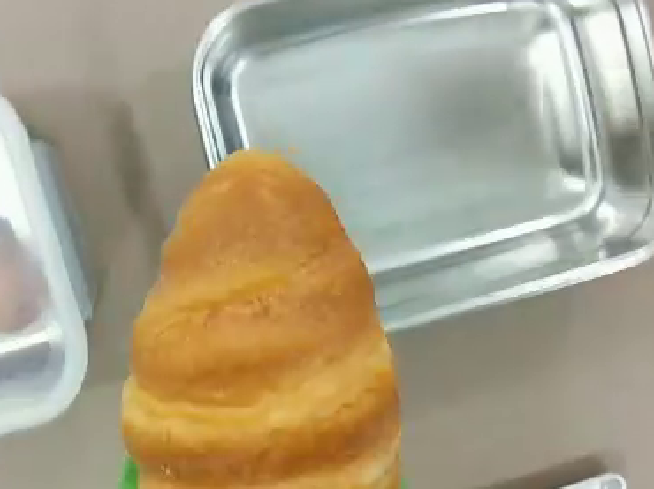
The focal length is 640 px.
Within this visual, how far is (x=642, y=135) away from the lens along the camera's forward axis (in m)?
0.25

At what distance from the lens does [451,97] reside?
0.903 feet

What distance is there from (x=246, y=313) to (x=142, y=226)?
187mm

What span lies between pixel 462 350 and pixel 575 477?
10.9 cm

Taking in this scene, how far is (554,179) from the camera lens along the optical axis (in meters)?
0.28

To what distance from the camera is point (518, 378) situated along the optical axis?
0.31 m

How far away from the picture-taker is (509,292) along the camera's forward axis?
241 millimetres

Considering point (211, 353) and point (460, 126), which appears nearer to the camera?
point (211, 353)

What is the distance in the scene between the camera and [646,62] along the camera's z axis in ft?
0.77

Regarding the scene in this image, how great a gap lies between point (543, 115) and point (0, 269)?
0.25 metres

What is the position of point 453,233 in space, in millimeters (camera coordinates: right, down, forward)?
(56, -5, 283)

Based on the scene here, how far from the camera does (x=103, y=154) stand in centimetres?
26.3

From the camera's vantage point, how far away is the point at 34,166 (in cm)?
21.1

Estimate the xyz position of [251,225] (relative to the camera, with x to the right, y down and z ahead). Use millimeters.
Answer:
(-12, -3, 102)

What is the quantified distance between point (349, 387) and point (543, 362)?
23.3 centimetres

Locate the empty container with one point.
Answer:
(446, 119)

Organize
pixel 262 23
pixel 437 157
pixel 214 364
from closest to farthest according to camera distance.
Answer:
pixel 214 364, pixel 262 23, pixel 437 157

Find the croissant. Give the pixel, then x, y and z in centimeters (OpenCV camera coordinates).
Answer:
(264, 403), at (-1.0, 2.5, 9.7)

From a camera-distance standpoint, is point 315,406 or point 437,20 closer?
point 315,406
